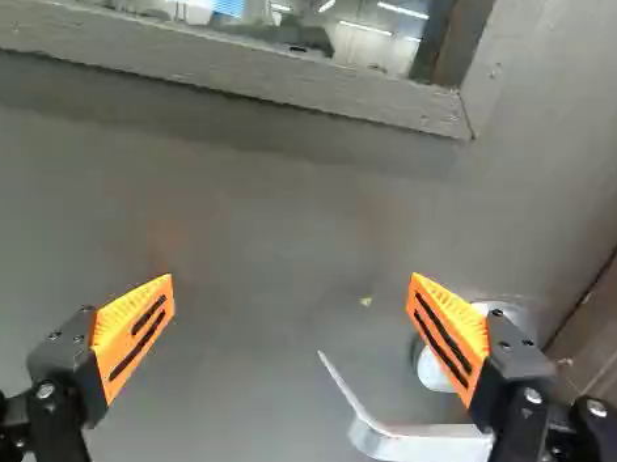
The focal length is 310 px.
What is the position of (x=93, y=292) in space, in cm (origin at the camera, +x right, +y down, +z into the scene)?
(-12.9, 3.7, 18.0)

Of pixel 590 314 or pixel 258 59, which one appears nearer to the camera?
pixel 258 59

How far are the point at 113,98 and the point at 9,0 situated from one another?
0.048m

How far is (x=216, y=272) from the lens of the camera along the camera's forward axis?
18.5 cm

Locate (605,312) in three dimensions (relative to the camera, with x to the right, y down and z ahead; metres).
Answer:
(0.196, 0.053, 0.222)

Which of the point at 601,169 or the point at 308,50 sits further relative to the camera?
the point at 601,169

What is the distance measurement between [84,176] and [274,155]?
0.316 feet

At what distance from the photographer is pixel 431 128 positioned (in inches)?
6.00

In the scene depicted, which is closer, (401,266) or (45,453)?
(45,453)

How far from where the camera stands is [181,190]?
15.8 centimetres

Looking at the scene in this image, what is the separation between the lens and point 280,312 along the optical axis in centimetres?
20.7

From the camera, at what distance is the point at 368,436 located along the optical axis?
0.173 meters

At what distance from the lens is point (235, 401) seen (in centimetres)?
24.2

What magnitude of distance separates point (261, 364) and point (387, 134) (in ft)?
0.576

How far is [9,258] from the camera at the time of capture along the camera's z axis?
0.162 meters

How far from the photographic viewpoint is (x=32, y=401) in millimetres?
95

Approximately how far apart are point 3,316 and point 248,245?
0.159 m

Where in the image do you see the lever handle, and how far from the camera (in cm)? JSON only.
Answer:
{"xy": [423, 445], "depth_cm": 17.3}
